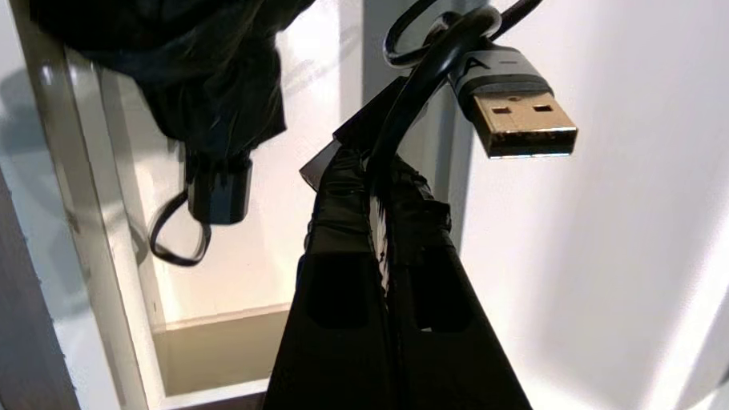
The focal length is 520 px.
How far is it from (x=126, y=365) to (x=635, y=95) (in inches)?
11.85

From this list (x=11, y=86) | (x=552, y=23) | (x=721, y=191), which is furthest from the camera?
(x=721, y=191)

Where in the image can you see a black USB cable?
[440, 58]

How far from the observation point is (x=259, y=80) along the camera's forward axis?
26.8 cm

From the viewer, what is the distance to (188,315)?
385 millimetres

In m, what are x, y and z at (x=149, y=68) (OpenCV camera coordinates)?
(-0.084, -0.053, 0.192)

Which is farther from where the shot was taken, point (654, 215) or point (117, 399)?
point (654, 215)

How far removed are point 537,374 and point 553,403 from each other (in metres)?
0.044

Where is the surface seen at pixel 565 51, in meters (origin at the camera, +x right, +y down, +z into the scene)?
(0.086, -0.066, 0.228)

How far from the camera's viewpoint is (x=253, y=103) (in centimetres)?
27.2

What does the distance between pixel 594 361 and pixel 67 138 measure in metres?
0.349

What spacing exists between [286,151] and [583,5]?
195 millimetres

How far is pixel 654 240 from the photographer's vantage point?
320 millimetres

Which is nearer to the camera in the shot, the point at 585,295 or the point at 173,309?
the point at 585,295

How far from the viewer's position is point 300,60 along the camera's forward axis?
0.316 meters

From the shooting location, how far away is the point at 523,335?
12.46 inches

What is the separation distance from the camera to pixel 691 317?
1.254 feet

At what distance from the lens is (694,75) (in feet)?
0.865
